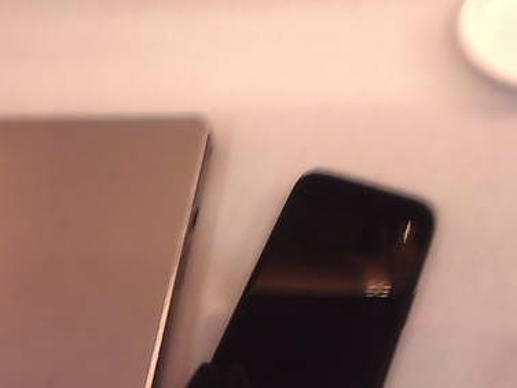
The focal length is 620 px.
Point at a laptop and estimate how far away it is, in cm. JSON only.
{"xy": [8, 251], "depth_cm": 34.2}
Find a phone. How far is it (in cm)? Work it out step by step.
Location: (311, 333)
Edge pixels: (239, 302), (391, 354)
Span in pixels = √((391 - 239)² + (354 - 302)²) = 161 px
Real span ≈ 7.8 cm
Depth = focal length × real span / span in pixels = 620 × 7.8 / 161 = 30.0 cm
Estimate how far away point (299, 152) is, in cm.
37.5
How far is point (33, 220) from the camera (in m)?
0.35
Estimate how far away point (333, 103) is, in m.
0.39
